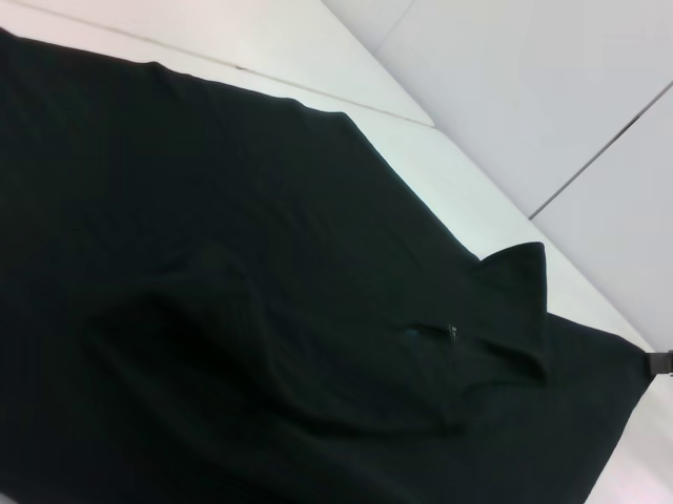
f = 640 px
Is the spot at pixel (633, 238) nearer the camera than the spot at pixel (255, 256), or is it the reverse?
(A) the spot at pixel (633, 238) (B) the spot at pixel (255, 256)
(B) the spot at pixel (255, 256)

Is the spot at pixel (667, 422) nearer the camera than the spot at pixel (386, 324), or is it the reverse?
(A) the spot at pixel (667, 422) (B) the spot at pixel (386, 324)
(B) the spot at pixel (386, 324)

Is the spot at pixel (372, 227) nearer the camera than the spot at pixel (181, 433), or is it the reverse?
(A) the spot at pixel (372, 227) (B) the spot at pixel (181, 433)
(B) the spot at pixel (181, 433)

Tell me how far into the scene the spot at pixel (138, 289) sits, measured from the camera.
(A) 29.1 cm (B) 54.5 cm (C) 15.5 cm
(A) 29.1 cm

How far is the spot at pixel (181, 433) located from the spot at pixel (372, 227)?
(A) 30.3 cm (B) 143.4 cm (C) 65.9 cm
(A) 30.3 cm

